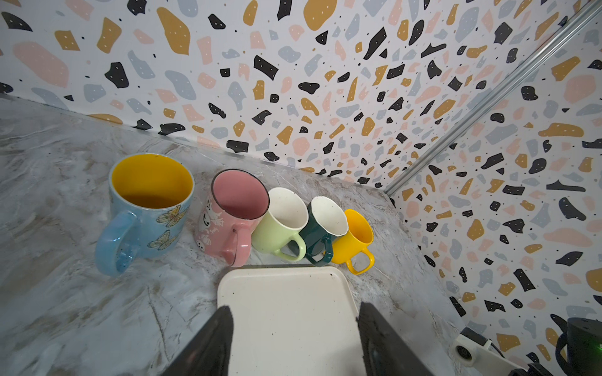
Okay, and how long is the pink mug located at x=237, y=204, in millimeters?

About 135 mm

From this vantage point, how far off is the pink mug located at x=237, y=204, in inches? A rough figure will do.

About 14 in

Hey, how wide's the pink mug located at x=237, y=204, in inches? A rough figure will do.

About 3 in

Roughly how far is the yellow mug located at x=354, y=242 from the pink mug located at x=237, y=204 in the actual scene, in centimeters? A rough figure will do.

About 24 cm

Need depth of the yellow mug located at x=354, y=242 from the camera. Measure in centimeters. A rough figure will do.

About 42 cm

